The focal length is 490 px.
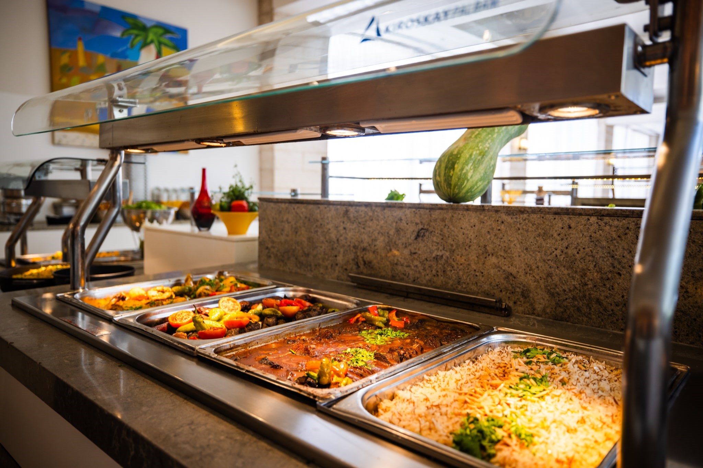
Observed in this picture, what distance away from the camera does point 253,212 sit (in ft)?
8.39

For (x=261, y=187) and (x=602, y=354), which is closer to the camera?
(x=602, y=354)

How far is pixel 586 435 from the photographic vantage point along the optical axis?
2.50 feet

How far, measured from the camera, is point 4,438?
1.40 m

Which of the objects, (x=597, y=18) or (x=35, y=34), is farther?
(x=35, y=34)

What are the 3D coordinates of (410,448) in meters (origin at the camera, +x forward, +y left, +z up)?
(0.70, -0.08, -0.31)

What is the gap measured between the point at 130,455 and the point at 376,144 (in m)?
6.91

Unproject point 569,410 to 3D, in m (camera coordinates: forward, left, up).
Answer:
(0.86, -0.38, -0.31)

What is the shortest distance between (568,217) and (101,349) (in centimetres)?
128

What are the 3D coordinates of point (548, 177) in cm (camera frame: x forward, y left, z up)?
(180, -73, 21)

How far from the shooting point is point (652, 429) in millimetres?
498

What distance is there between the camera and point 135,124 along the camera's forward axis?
1403 millimetres

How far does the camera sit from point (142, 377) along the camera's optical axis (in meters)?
1.02

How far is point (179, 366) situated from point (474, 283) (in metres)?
0.96

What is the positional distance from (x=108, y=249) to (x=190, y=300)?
3.67 metres

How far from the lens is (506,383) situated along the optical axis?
3.18ft

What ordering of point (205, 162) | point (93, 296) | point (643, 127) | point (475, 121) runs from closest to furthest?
point (475, 121) < point (93, 296) < point (205, 162) < point (643, 127)

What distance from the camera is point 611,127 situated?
10.2m

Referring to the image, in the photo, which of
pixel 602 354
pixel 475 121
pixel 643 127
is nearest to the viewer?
pixel 475 121

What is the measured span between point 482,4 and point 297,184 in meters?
6.46

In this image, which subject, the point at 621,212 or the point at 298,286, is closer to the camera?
the point at 621,212

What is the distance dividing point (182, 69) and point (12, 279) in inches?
66.9

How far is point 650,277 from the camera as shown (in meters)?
0.48
